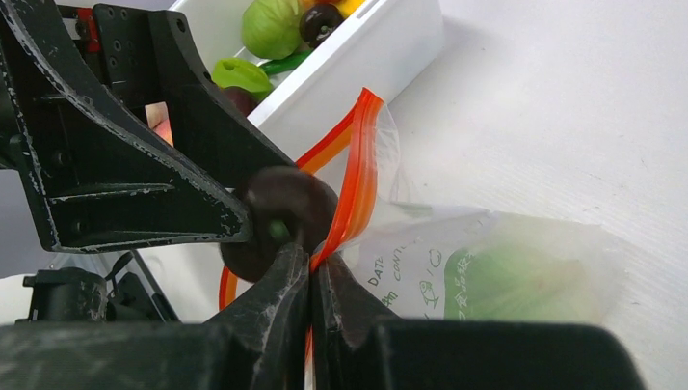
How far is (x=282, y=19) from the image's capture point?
0.549 meters

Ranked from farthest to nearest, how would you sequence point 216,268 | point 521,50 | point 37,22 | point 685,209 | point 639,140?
point 216,268 > point 521,50 > point 639,140 > point 685,209 > point 37,22

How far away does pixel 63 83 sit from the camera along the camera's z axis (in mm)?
146

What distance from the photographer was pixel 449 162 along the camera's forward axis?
0.439 metres

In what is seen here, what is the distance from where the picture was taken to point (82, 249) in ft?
0.550

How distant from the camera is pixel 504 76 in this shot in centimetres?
45.6

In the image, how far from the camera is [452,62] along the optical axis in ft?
1.616

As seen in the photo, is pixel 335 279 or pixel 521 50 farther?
pixel 521 50

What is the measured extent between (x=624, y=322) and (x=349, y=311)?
1.036 ft

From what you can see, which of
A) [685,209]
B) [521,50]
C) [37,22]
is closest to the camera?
[37,22]

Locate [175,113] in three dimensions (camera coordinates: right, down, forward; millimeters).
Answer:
(-96, -46, 231)

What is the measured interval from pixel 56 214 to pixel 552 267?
351mm

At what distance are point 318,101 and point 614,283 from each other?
29.4cm

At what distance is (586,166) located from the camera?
380 millimetres

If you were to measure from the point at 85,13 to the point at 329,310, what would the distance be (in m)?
0.185

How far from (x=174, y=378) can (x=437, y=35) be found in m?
0.495

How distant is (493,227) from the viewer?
387 millimetres

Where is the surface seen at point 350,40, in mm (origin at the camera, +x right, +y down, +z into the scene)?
(5, -137, 370)

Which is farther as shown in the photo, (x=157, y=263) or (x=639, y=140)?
(x=157, y=263)

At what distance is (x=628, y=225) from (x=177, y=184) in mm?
348

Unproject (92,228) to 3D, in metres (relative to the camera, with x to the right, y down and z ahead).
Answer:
(-0.110, 0.015, 0.174)

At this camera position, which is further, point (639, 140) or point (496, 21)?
point (496, 21)

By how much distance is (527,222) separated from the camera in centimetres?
37.8
